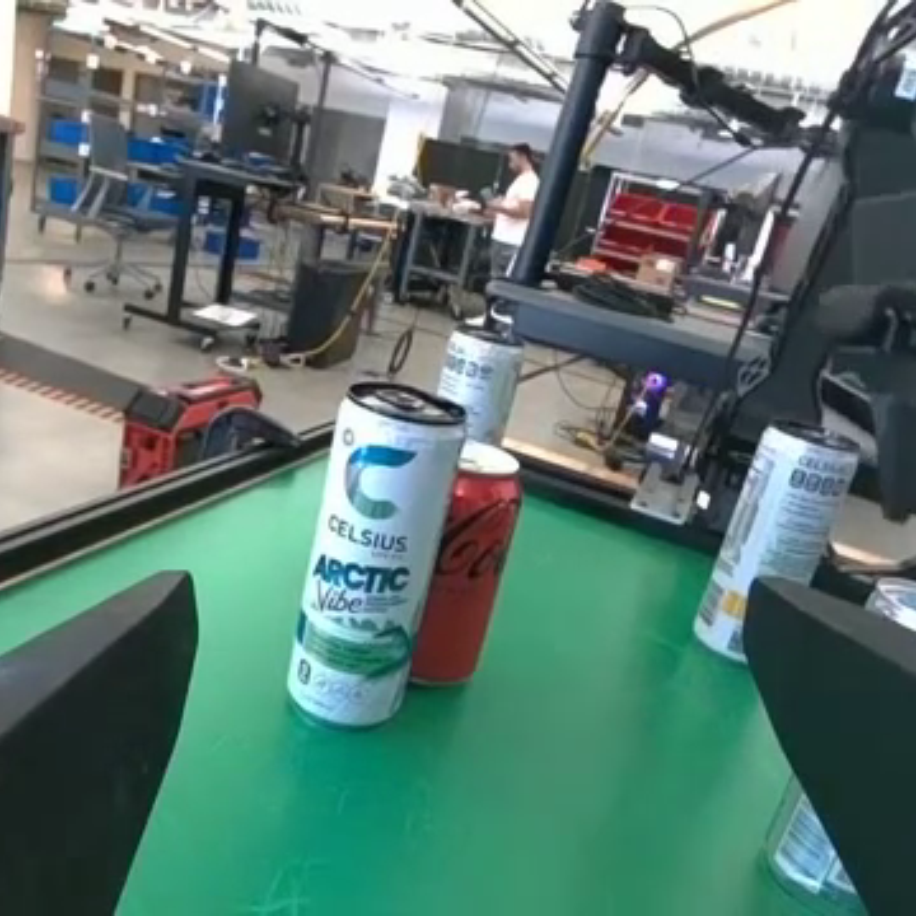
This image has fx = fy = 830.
A scanner reads this picture one horizontal line at a time, beginning with the top line. Which of the white-labelled can located at column 484, row 354 or the red can located at column 484, row 507 does it reach first?
=> the white-labelled can
Would the white-labelled can located at column 484, row 354 lead if the white-labelled can located at column 484, row 354 and the white can located at column 400, row 428 got reeled in toward the camera together?
=> no
